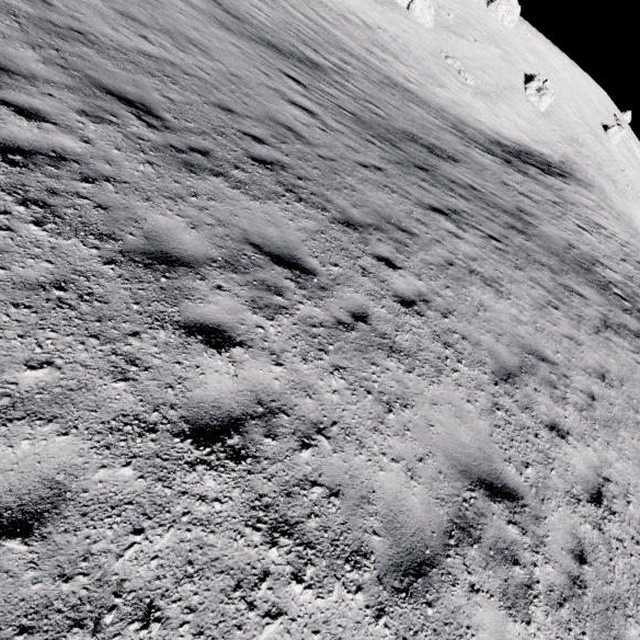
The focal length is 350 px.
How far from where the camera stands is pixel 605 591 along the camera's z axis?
13.7 ft

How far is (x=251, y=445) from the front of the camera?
3.18 m

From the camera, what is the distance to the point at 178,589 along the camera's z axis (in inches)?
91.7

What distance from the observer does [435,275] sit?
7420 millimetres

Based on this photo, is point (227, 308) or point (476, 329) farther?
point (476, 329)

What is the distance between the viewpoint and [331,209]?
7172 millimetres

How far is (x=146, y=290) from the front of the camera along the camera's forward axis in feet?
12.2

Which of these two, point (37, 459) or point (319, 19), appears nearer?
point (37, 459)

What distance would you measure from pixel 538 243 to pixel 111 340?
1525 centimetres

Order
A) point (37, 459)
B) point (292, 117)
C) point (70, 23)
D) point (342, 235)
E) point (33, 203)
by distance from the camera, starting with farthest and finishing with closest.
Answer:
point (292, 117), point (70, 23), point (342, 235), point (33, 203), point (37, 459)

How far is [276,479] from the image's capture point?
310 cm

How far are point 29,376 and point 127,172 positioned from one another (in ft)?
10.8

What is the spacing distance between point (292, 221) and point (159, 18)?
9.16m

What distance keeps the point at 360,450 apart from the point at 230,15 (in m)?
18.5

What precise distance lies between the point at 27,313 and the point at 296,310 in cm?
271

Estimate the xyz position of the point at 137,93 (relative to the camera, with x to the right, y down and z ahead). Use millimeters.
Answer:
(-3386, -4202, 6629)

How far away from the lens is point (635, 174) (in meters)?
73.5

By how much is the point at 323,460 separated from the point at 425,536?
127 centimetres

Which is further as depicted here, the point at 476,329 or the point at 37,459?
the point at 476,329

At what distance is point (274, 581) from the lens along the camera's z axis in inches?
103

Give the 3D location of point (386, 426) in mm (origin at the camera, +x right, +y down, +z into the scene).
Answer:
(780, 1255, 4083)

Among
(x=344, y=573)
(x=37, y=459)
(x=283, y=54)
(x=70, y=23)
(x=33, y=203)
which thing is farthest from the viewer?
(x=283, y=54)

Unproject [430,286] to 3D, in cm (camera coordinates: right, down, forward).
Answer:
(221, -66, 697)
